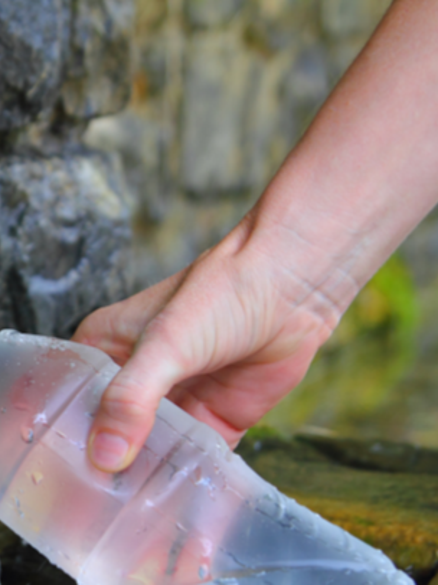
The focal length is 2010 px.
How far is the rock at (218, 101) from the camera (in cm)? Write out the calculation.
Endpoints: (219, 30), (211, 194)
True span ≈ 11.8 cm
Apparent span = sqrt((219 - 211)^2 + (194 - 30)^2) = 164 px
Depth = focal length * true span / apparent span = 2010 * 11.8 / 164 = 144.6 cm
